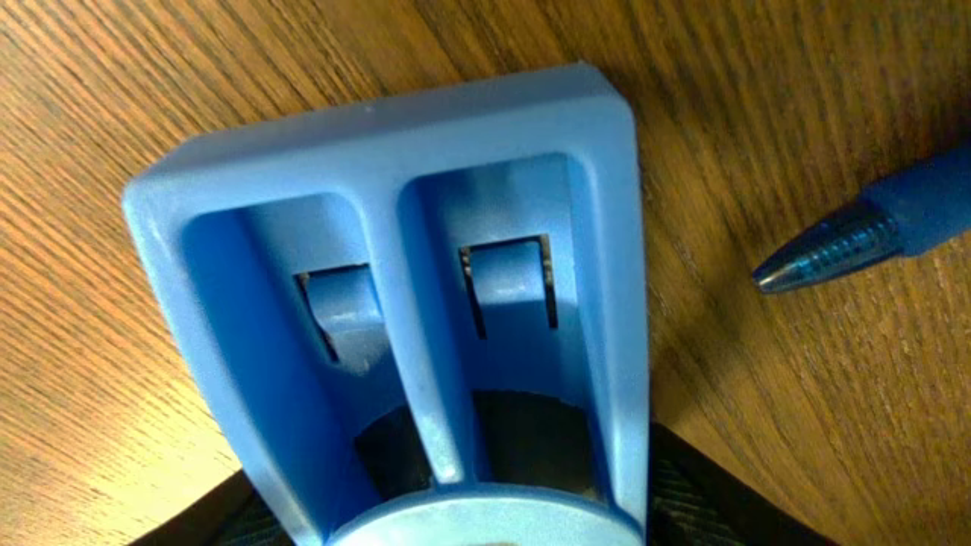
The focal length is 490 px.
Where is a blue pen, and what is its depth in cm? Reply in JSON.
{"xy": [908, 213], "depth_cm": 6.3}
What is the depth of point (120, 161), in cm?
6.6
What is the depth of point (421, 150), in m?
0.05
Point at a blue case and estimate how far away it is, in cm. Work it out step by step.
Position in the image: (389, 241)
Edge pixels: (175, 337), (644, 301)
Span in the image = sqrt((644 - 175)^2 + (337 - 301)^2) = 470 px
Real span: about 5.2 cm
Depth = focal length * real span / span in the image = 490 * 5.2 / 470 = 5.4 cm
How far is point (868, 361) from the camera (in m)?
0.09
